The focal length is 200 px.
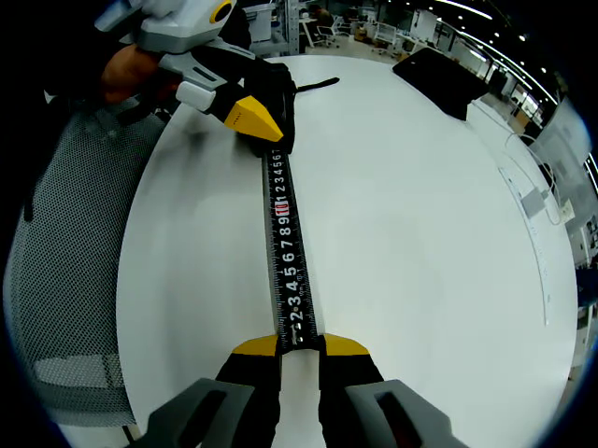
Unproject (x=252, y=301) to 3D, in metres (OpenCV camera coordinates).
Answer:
(-0.034, 0.047, 0.134)

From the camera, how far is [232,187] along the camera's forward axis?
0.566 feet

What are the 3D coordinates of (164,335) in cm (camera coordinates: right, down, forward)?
(-11.3, 8.2, 12.1)

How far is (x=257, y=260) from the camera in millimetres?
146

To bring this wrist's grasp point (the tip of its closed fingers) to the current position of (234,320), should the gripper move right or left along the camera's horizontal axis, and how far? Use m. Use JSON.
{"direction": "left", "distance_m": 0.052}

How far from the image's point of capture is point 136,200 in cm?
17.3

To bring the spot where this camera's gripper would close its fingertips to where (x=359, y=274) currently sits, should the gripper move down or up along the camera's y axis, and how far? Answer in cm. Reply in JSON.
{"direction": "up", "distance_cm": 3.4}

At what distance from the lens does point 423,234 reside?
0.501 feet

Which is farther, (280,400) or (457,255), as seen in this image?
(457,255)

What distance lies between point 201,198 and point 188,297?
0.301ft

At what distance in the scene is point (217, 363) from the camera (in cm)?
11.5

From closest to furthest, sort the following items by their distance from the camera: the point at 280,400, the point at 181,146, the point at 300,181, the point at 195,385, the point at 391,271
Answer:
1. the point at 195,385
2. the point at 280,400
3. the point at 391,271
4. the point at 300,181
5. the point at 181,146

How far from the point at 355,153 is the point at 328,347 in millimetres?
179

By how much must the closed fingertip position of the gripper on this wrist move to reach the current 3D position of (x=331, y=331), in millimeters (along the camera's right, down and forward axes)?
(17, 4, 0)

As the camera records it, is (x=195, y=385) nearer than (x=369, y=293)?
Yes

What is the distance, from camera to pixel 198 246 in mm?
151

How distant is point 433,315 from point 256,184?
0.629ft

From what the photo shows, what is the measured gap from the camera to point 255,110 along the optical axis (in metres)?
0.133

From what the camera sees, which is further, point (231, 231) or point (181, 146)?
point (181, 146)

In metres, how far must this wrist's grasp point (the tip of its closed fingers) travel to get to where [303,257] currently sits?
0.049

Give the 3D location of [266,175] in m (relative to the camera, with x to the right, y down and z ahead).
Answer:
(-0.028, -0.052, 0.158)

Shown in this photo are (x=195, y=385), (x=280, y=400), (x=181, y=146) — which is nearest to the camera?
(x=195, y=385)

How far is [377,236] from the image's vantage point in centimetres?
15.2

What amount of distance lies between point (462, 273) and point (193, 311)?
236 millimetres

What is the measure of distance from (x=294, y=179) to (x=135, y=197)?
19.4cm

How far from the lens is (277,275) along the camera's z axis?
0.121 meters

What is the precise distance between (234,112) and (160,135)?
223 millimetres
